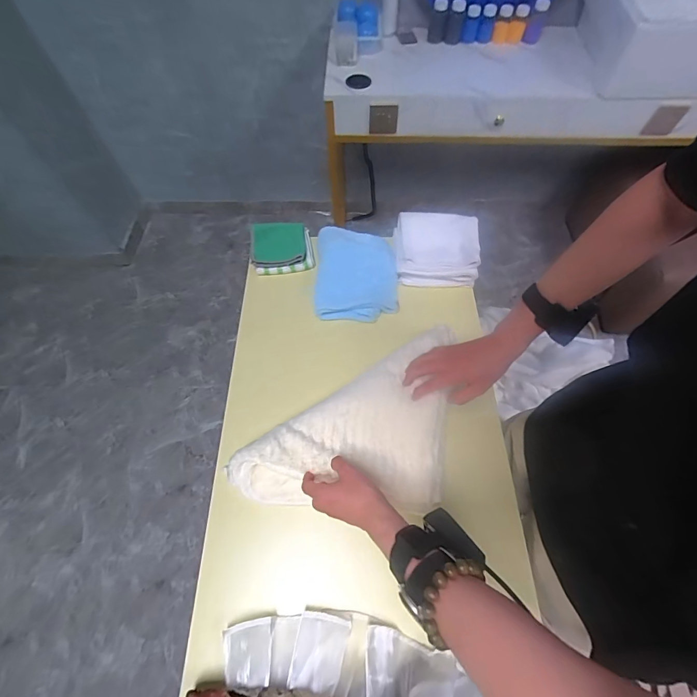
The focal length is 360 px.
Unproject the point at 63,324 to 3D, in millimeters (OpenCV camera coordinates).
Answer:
(-1336, -110, 1675)

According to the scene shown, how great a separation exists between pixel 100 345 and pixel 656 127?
2253mm

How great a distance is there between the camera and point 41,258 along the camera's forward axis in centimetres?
175.4

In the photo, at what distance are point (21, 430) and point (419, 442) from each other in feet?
5.603

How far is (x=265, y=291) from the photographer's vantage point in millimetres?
791

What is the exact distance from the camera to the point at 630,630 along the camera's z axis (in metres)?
0.385

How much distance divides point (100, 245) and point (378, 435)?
6.487 feet

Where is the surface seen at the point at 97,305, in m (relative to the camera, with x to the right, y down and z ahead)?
(-1.222, -0.209, 1.745)

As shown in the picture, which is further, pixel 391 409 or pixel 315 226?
pixel 315 226

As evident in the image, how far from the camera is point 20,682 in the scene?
1.069m

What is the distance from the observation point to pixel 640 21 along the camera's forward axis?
40.54 inches

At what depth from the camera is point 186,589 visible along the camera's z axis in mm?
1159

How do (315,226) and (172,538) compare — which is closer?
(172,538)

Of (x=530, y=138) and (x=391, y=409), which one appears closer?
(x=391, y=409)

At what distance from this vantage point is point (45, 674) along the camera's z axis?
107.8 cm

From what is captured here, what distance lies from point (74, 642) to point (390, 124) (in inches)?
74.72

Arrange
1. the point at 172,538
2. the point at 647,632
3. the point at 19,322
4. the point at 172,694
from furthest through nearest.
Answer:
the point at 19,322 → the point at 172,538 → the point at 172,694 → the point at 647,632

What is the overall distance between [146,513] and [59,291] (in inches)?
49.15

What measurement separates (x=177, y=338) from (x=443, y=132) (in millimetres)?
1334

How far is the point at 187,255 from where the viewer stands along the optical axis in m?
1.902

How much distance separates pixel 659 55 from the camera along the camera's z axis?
1.027 m

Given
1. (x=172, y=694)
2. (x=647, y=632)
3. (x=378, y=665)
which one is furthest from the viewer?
(x=172, y=694)

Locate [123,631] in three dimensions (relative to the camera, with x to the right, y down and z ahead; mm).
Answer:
(-704, 884, 1118)
